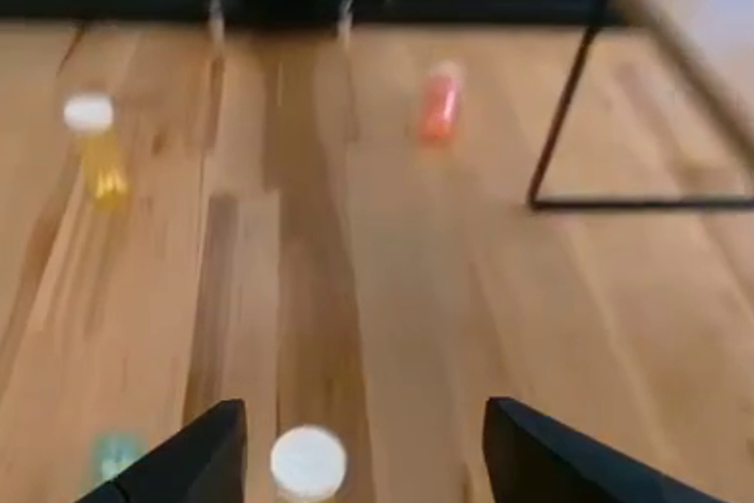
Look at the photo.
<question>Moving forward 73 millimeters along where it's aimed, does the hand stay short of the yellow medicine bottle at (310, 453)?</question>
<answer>Yep</answer>
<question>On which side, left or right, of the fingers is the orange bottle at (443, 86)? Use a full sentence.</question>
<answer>For alignment with the orange bottle at (443, 86), the direction of travel is right.</answer>
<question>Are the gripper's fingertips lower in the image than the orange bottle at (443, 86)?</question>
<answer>Yep.</answer>
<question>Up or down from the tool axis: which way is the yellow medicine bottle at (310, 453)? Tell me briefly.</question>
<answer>The gripper should go down.</answer>
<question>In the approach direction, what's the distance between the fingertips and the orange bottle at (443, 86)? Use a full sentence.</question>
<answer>The forward offset of the orange bottle at (443, 86) from the gripper's fingertips along the tool axis is 0.389 meters.</answer>
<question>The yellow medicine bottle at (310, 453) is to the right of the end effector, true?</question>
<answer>Nope</answer>
